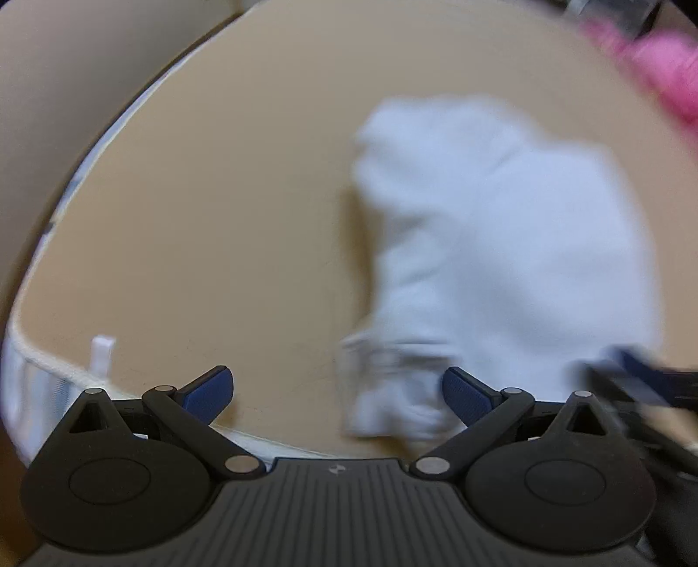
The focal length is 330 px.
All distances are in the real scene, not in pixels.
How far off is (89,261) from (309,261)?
200 mm

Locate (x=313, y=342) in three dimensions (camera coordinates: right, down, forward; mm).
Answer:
(-15, 22, 207)

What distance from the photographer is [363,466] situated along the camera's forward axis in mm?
63

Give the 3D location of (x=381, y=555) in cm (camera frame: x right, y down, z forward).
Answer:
(0.7, 3.9, 4.1)

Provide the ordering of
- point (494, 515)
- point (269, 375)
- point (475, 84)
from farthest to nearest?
point (475, 84), point (269, 375), point (494, 515)

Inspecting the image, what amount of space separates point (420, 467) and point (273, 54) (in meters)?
0.495

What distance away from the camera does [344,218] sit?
0.241 m

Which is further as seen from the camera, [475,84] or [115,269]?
[475,84]

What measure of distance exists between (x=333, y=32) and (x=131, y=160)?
0.374 m

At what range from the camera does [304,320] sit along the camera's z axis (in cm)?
21.2

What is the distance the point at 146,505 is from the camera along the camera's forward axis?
1.80 inches

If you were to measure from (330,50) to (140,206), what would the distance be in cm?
33.7

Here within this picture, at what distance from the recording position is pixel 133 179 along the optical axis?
0.855 ft

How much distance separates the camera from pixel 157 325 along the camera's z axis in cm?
20.9

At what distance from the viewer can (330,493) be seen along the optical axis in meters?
0.055

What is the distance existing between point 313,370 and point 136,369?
0.126 metres

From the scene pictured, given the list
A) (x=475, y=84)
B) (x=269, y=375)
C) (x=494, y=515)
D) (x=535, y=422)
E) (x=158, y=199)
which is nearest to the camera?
(x=494, y=515)

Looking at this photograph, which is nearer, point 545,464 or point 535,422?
point 545,464

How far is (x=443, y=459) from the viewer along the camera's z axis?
0.215ft

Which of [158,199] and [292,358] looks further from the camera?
[158,199]

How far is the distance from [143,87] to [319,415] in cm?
176.4

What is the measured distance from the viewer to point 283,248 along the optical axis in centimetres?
23.0

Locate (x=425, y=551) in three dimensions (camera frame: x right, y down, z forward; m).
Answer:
(0.014, 0.039, 0.041)
